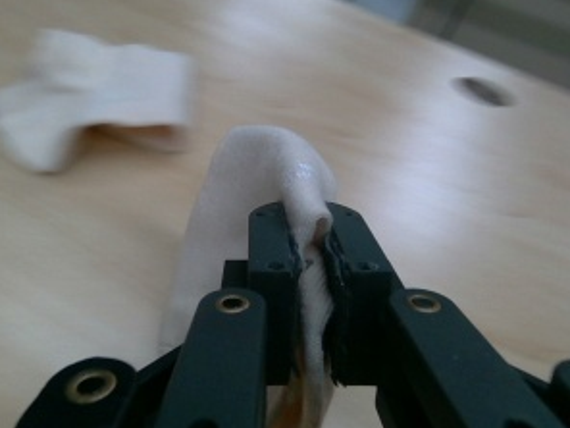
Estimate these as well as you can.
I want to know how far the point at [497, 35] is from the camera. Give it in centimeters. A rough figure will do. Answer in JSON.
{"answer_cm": 125}

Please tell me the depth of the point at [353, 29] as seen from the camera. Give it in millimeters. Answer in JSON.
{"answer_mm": 432}

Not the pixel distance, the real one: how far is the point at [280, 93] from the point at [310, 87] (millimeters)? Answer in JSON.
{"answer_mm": 31}

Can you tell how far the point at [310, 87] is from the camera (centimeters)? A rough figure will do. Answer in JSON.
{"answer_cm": 32}

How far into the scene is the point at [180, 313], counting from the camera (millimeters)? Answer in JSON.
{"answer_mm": 147}

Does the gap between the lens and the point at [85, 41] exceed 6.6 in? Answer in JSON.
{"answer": true}

